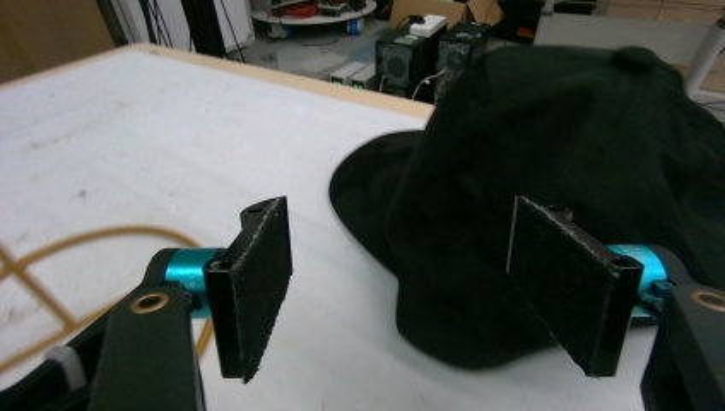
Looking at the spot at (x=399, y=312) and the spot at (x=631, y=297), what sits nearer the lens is the spot at (x=631, y=297).
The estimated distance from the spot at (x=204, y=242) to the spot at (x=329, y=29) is 2.673 m.
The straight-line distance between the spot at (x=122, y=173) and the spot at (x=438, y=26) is 1.435 m.
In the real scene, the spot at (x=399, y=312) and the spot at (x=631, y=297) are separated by 0.139 m, point to point.
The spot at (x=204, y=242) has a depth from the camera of 0.253 m.
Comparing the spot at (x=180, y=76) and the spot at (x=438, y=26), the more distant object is the spot at (x=438, y=26).
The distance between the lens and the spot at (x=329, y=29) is 2.609 m.
